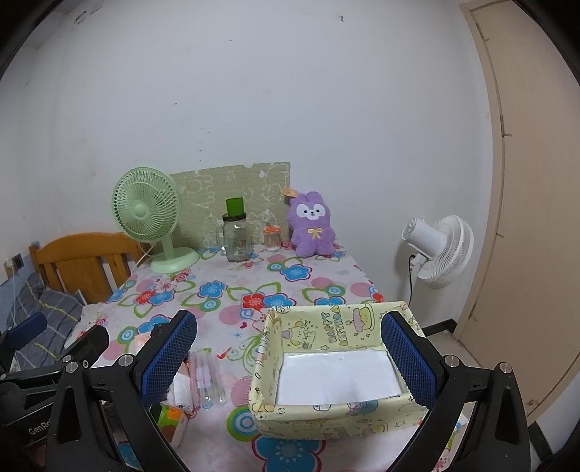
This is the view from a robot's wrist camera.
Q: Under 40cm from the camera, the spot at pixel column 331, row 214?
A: No
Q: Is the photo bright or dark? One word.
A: Bright
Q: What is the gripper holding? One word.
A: Nothing
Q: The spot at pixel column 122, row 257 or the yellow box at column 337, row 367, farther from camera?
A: The spot at pixel column 122, row 257
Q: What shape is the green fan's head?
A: The green fan's head is round.
